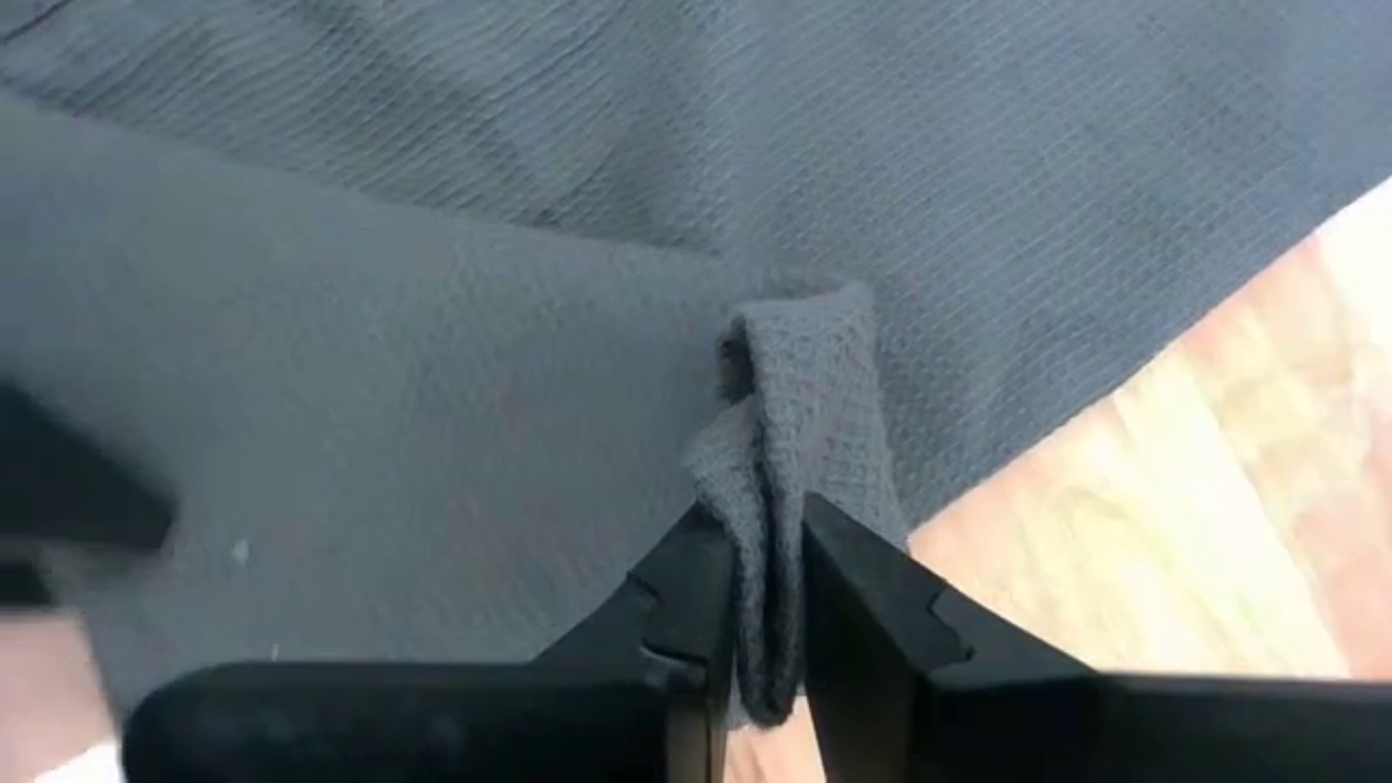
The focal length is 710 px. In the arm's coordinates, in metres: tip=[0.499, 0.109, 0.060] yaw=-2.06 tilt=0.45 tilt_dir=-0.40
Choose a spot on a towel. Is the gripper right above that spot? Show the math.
Towel: at (794, 414)
Where the gripper would land: (753, 499)
Gap right in the image: about 0.005 m
Gap up in the image: about 0.016 m
Image right, in the arm's axes = (cos(yaw), sin(yaw)) = (cos(-2.06), sin(-2.06)) = (-0.470, -0.883)
Image up, in the arm's axes = (-sin(yaw), cos(yaw)) = (0.883, -0.470)
Move = gap right * image right + gap up * image up = 0.005 * (-0.470, -0.883) + 0.016 * (0.883, -0.470) = (0.012, -0.012) m
Target = tip + move = (0.499, 0.109) + (0.012, -0.012) = (0.511, 0.097) m
Length of the move = sqrt(0.012^2 + (-0.012)^2) = 0.017 m
Lined up (within 0.02 m)? 0.017 < 0.02, so yes
